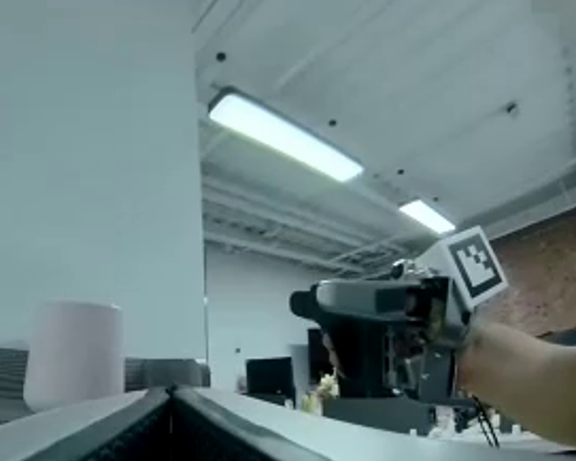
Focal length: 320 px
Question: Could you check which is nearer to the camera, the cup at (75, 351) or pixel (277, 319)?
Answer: the cup at (75, 351)

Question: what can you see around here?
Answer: a pale pink cup, ceiling lights, a handheld device with a black and white marker, someone's arm, a monitor, a brick wall

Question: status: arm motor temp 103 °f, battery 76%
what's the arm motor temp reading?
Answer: the arm motor temp is 103 °f.

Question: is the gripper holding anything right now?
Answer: no, it doesn't look like the gripper is holding anything.

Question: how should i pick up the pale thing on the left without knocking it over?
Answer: grip its sides gently and lift straight up

